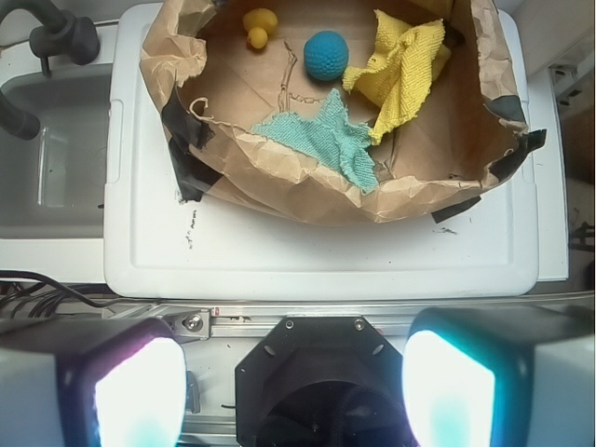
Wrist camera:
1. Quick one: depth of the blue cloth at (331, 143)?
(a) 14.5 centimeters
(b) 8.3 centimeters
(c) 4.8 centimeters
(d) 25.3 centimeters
d
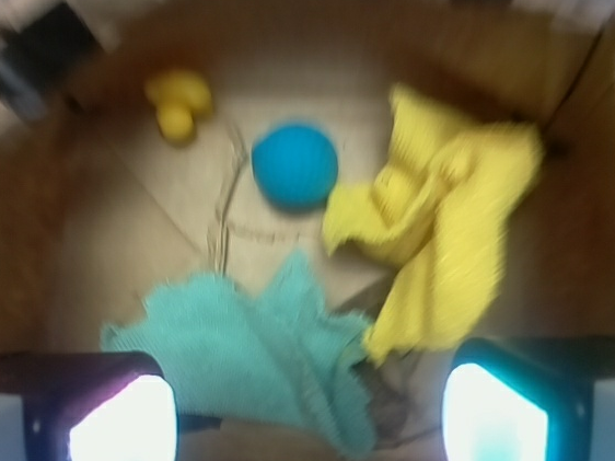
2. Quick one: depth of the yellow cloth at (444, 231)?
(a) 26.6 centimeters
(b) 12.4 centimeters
b
